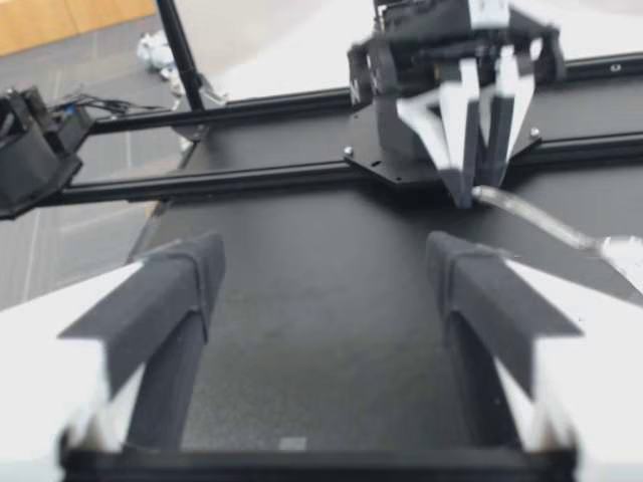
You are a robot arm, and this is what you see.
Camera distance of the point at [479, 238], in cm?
About 57.8 cm from the camera.
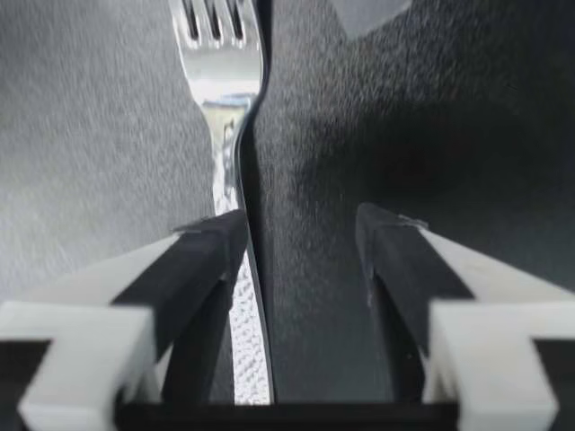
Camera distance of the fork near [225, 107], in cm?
About 16.9 cm from the camera.
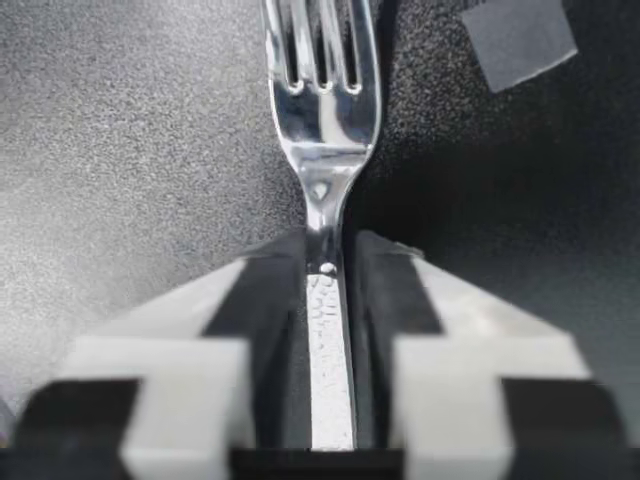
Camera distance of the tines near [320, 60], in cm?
About 13.5 cm from the camera.
